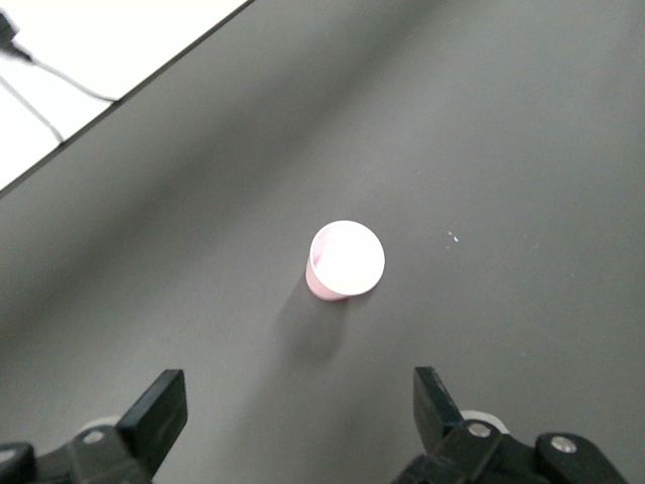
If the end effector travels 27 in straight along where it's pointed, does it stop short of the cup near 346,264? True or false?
False
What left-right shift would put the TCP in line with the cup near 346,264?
Maybe 3.2 cm to the right.
